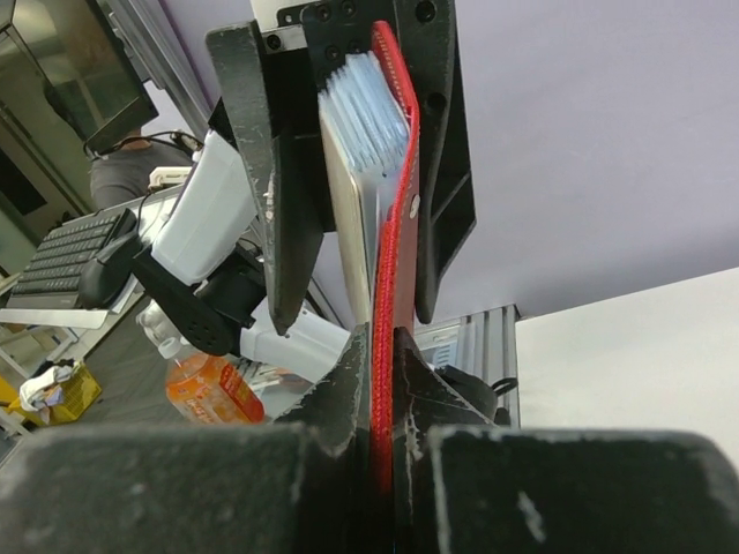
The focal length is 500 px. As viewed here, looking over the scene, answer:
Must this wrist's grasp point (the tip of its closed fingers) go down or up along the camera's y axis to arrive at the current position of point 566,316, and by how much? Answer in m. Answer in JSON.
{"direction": "down", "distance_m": 0.040}

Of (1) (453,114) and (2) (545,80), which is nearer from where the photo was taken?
(1) (453,114)

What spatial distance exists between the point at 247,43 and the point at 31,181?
17.239 ft

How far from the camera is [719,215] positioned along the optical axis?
2.069 feet

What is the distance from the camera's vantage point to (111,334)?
413.7 cm

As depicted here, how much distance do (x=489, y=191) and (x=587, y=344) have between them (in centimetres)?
24.4

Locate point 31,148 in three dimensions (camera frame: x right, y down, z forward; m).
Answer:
(-2.910, -1.111, 4.396)

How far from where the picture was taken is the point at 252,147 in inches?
7.74

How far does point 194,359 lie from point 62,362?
2937mm

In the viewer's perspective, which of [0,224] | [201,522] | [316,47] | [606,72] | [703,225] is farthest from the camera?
[0,224]

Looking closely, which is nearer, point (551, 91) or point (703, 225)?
point (551, 91)

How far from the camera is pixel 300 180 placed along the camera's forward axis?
8.57 inches

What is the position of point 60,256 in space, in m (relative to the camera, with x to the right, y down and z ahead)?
(-0.439, -0.029, 0.725)

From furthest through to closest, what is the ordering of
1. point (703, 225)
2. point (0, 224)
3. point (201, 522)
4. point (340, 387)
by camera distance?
1. point (0, 224)
2. point (703, 225)
3. point (340, 387)
4. point (201, 522)

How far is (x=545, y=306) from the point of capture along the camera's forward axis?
771mm

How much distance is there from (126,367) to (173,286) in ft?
10.97

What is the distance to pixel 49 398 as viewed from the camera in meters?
2.98

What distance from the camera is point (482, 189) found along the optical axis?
687 mm

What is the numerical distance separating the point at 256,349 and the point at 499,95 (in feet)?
1.37

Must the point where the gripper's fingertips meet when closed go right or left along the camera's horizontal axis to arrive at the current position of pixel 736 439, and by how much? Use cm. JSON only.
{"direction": "right", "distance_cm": 34.4}

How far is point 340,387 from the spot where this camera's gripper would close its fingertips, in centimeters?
5.4

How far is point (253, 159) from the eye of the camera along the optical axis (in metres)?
0.20

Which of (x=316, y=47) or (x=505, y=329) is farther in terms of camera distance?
(x=505, y=329)

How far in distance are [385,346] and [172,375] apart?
0.73m

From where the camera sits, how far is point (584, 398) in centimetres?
57.3

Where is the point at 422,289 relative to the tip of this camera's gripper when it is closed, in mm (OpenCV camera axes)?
(14, -13, 26)

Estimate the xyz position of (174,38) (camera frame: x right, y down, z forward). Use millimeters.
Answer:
(-251, -308, 652)
